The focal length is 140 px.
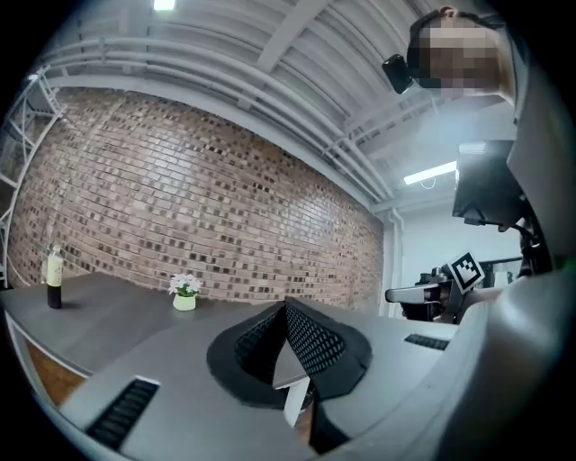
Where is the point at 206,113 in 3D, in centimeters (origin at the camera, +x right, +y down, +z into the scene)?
(-80.1, -114.1, 97.8)

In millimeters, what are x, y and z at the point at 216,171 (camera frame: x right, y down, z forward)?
(-597, -484, 1013)

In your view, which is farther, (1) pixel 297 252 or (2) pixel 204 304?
(1) pixel 297 252

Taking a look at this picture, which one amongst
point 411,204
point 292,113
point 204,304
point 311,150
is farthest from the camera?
point 411,204

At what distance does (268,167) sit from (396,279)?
119.28 inches

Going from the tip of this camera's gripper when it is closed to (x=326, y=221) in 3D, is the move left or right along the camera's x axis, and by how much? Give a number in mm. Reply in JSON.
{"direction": "right", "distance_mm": 483}

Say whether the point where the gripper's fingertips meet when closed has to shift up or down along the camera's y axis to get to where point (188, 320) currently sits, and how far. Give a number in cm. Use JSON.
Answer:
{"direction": "down", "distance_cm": 39.0}

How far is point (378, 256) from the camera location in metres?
2.583

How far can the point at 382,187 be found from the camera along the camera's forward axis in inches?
83.05

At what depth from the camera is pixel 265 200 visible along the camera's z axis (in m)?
1.239

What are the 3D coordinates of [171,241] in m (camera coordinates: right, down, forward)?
(-0.812, 0.088, 0.777)

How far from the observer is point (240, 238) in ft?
3.516

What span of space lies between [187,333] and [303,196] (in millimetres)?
1505

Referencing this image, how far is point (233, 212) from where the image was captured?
106.2 centimetres

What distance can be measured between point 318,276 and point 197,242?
1261mm

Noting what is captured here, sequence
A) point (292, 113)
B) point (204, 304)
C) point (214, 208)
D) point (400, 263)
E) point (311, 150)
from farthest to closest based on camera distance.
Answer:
1. point (400, 263)
2. point (311, 150)
3. point (292, 113)
4. point (214, 208)
5. point (204, 304)

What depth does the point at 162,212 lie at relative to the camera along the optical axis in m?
0.758

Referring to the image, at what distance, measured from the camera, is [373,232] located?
2533 millimetres

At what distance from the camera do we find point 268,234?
121.6 cm

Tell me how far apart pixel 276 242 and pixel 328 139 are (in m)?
1.302

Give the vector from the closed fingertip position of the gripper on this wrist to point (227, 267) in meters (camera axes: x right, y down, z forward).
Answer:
(-0.475, 0.246, 0.867)

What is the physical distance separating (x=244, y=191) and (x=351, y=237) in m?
1.683

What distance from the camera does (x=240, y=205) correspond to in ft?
3.621

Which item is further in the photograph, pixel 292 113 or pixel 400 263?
pixel 400 263

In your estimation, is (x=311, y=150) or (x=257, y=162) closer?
(x=257, y=162)

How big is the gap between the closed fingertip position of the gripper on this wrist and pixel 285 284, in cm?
123.3

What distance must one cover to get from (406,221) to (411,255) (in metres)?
0.724
